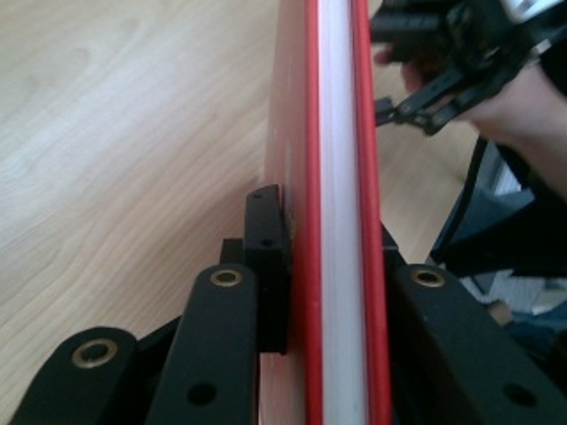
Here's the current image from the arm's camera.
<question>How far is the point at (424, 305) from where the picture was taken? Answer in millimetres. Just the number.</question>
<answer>68</answer>
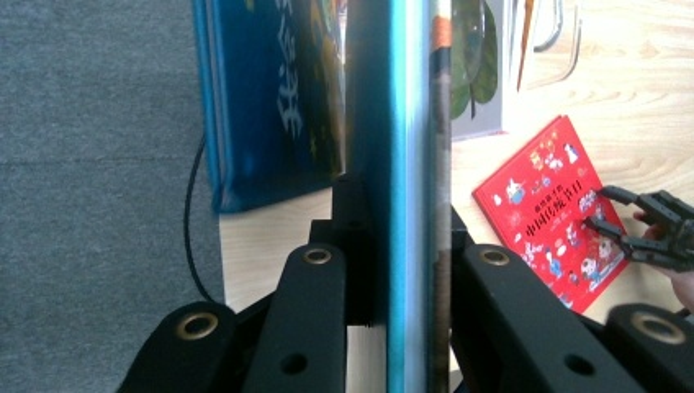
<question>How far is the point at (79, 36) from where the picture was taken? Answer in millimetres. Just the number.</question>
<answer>849</answer>
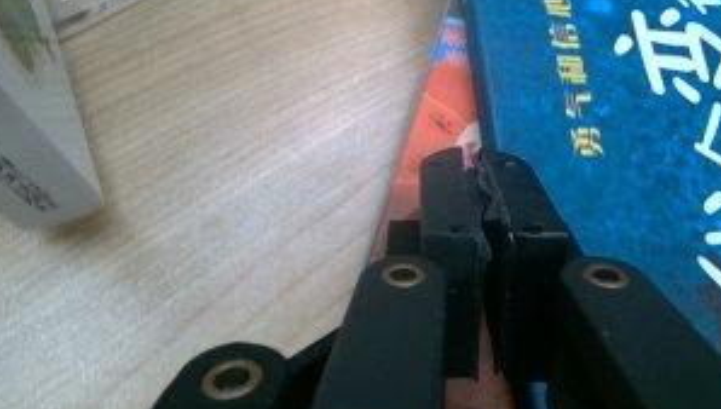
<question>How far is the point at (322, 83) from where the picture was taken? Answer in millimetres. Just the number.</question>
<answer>141</answer>
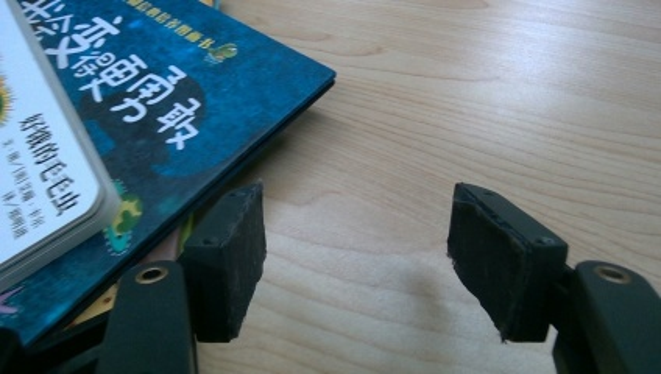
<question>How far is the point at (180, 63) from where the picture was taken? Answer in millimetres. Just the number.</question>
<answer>160</answer>
